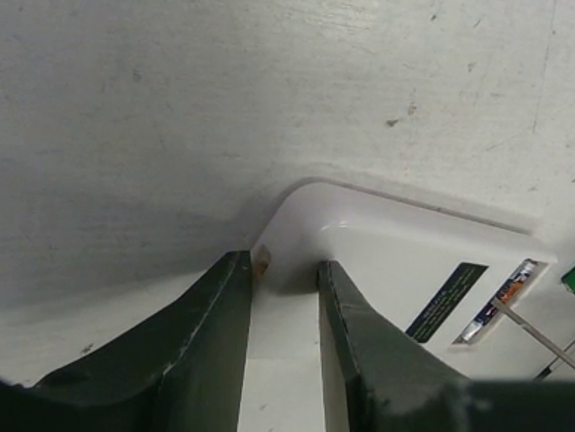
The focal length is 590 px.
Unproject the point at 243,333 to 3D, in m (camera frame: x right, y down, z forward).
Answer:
(-0.010, 0.027, 0.134)

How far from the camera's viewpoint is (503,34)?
0.484ft

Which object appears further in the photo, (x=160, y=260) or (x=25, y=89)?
(x=160, y=260)

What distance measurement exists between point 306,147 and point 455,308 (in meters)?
0.093

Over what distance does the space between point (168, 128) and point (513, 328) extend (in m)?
0.232

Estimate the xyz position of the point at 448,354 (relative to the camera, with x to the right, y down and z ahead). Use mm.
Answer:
(72, 61, 259)

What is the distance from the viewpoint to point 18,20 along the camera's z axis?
0.093 m

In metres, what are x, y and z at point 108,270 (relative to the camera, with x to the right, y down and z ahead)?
(-0.041, 0.013, 0.137)

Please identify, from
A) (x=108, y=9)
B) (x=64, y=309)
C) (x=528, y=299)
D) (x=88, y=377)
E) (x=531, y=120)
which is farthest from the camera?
(x=528, y=299)

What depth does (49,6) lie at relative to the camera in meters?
0.093

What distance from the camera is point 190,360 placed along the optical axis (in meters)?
0.083

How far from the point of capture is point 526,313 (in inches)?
11.23

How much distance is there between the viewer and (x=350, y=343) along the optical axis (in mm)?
89

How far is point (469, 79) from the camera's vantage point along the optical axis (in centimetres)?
15.2

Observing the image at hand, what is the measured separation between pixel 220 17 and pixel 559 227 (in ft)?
0.610

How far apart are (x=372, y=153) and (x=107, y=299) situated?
0.076 metres

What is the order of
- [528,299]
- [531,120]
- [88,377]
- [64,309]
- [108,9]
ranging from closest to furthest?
[88,377], [108,9], [64,309], [531,120], [528,299]

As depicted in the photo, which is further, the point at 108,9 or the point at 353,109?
the point at 353,109

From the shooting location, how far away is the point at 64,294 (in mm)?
135

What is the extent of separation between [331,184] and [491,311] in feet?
0.354

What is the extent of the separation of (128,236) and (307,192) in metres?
0.044

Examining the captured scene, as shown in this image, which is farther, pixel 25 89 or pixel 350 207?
pixel 350 207

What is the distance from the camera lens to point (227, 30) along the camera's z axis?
0.111 m
